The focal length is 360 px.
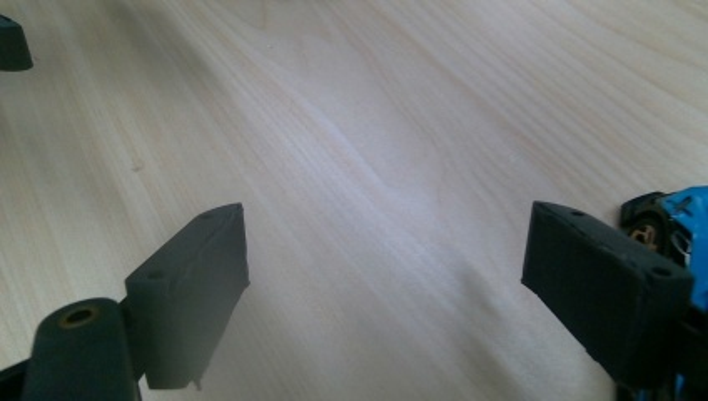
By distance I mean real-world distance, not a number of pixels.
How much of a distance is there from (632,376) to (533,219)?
3.8cm

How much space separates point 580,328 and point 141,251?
150 millimetres

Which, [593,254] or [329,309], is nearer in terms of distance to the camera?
[593,254]

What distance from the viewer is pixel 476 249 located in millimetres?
136

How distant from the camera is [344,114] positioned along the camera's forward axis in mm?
164

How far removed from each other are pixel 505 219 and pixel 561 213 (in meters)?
0.06

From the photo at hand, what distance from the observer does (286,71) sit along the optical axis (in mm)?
177

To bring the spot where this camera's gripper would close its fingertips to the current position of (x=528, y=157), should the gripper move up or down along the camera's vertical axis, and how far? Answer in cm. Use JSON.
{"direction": "up", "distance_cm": 2.4}

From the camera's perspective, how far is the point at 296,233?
0.14 m

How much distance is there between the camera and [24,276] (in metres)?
0.14

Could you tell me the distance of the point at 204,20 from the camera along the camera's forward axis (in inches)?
7.68

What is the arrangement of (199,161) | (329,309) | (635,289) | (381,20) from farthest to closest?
(381,20) > (199,161) > (329,309) > (635,289)

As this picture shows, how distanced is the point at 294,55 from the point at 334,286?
0.379ft

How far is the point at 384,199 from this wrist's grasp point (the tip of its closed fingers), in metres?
0.04

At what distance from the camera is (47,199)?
0.16 metres

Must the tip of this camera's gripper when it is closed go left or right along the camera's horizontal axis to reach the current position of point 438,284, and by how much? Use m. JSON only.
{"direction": "right", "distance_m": 0.022}

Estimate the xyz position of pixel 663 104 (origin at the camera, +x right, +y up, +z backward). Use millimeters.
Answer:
(134, 41, -155)

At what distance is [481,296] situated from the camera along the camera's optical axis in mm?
130

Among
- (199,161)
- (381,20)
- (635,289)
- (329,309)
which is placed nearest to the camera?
(635,289)

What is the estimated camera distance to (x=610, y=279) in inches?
2.73

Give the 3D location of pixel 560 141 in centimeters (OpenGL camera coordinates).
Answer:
(8.7, 2.5, -15.2)

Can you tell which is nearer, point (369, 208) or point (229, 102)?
point (369, 208)

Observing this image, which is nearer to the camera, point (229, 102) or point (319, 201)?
point (319, 201)

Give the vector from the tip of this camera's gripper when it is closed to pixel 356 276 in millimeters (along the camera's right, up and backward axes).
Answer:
(-8, -22, -23)

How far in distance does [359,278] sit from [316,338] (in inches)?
1.02

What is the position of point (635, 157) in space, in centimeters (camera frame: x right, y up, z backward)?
(11.5, 1.7, -14.7)

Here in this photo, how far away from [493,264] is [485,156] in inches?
1.81
